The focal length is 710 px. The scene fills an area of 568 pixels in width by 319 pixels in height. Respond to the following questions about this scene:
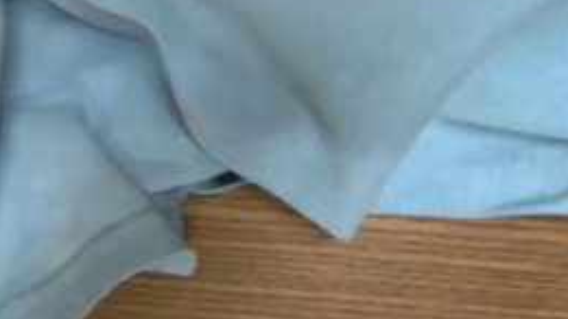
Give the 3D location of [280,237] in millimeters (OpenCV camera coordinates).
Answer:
(-2, 24, 226)

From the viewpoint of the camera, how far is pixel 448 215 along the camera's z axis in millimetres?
223

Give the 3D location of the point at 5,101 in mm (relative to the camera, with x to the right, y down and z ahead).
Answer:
(-84, -17, 205)

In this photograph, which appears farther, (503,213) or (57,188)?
(503,213)

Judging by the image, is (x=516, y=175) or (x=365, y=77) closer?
(x=365, y=77)

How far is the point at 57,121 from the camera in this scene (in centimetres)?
20.5

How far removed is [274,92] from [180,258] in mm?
55

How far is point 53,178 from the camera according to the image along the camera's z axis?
199mm

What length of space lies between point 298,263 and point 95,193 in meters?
0.07

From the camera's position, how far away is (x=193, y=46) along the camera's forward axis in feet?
0.65

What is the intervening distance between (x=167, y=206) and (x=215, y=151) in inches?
1.03

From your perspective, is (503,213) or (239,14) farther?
(503,213)

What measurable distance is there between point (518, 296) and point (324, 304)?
0.191ft

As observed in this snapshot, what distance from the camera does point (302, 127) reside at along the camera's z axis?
0.20 m

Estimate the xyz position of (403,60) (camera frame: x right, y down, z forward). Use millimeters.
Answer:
(30, -26, 190)

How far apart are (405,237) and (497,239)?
0.090 ft

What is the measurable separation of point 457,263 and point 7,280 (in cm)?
13.6

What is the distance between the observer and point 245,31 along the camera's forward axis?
19.5 centimetres

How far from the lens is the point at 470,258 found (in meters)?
0.23

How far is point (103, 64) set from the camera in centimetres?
21.6

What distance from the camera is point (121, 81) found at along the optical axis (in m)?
0.21
